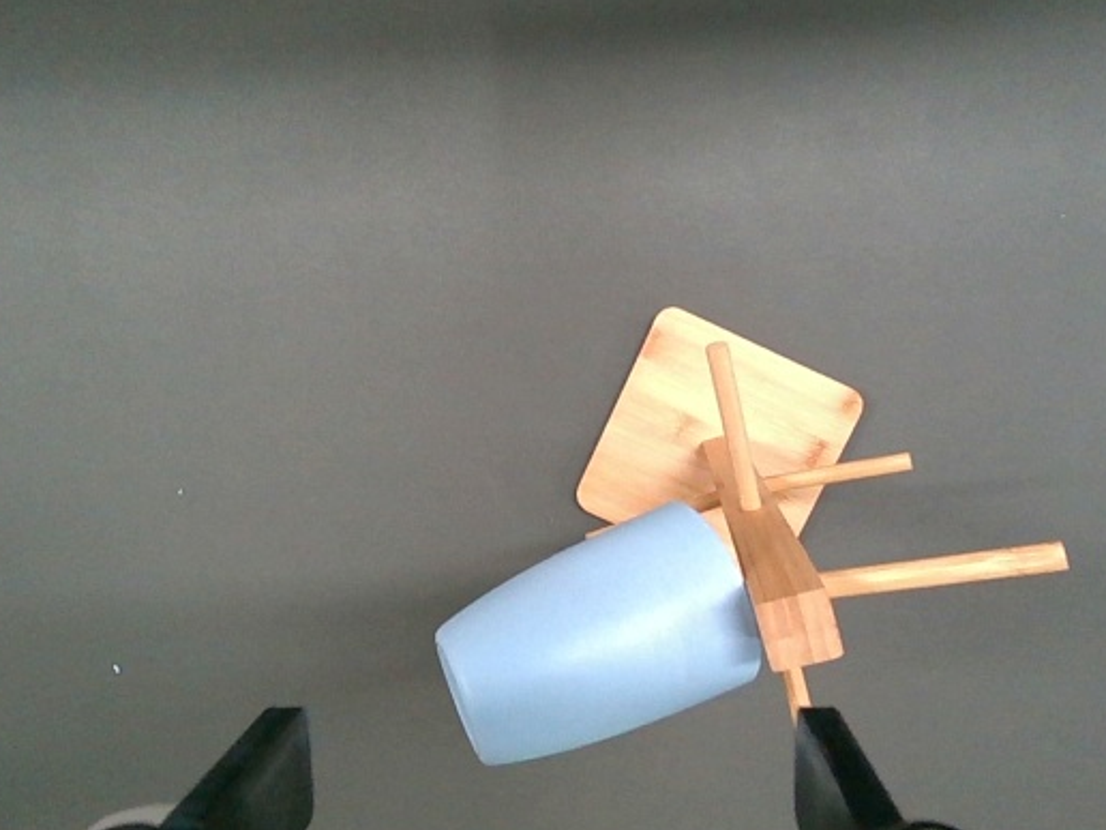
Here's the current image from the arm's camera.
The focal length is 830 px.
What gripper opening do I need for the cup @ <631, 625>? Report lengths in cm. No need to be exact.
7 centimeters
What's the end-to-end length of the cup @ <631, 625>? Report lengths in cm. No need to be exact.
11 centimeters
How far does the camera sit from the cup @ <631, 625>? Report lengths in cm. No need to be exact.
29 centimeters
